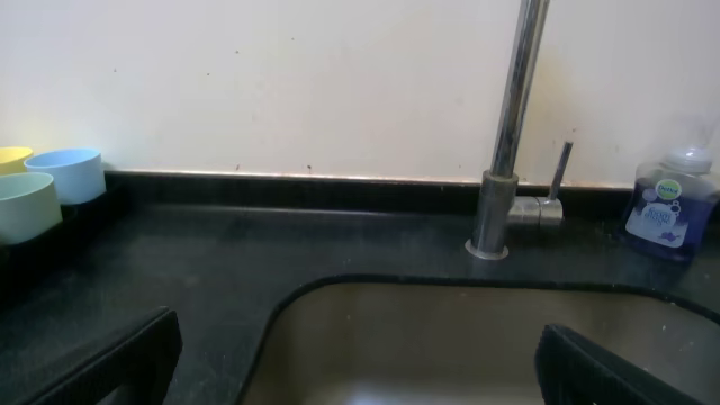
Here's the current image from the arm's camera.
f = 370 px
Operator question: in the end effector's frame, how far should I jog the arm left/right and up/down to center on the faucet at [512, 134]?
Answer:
The gripper should go 15.0 cm to the right and 3.6 cm down.
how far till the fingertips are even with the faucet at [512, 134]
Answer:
29.4 cm ahead.
